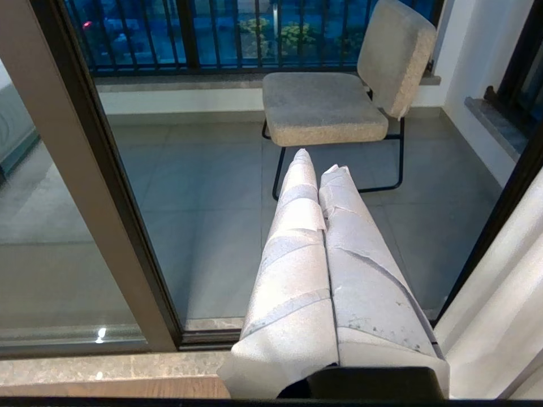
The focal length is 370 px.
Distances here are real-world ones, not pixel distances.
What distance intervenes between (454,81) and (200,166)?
150.0 cm

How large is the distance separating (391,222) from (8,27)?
4.706ft

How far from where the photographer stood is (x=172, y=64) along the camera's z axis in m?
2.195

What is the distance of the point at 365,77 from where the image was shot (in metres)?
1.785

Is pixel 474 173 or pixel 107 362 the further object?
pixel 474 173

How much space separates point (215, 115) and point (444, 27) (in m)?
1.363

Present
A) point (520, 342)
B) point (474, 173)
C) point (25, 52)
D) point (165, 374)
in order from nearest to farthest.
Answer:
point (25, 52)
point (520, 342)
point (165, 374)
point (474, 173)

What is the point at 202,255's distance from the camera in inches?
58.68

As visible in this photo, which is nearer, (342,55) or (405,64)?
(405,64)

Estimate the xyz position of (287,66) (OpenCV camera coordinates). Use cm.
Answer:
(9.6, -82.5, 222.0)

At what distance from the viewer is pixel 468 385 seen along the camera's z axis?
906mm

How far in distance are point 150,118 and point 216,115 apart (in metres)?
0.387

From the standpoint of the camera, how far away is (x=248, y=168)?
1870 mm

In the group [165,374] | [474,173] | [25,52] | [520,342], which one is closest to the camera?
[25,52]

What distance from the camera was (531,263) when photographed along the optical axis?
66.3 cm

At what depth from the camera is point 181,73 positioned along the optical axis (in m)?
2.173

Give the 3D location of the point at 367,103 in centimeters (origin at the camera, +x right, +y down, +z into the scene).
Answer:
(43.5, -45.5, 164.8)

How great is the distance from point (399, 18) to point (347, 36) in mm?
654

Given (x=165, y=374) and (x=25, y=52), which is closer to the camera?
(x=25, y=52)

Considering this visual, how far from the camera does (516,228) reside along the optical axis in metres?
0.686

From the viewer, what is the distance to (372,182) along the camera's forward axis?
177.4 cm

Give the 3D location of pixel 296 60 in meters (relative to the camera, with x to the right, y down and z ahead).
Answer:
(0.152, -0.859, 2.199)

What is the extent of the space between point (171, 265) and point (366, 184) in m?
0.966
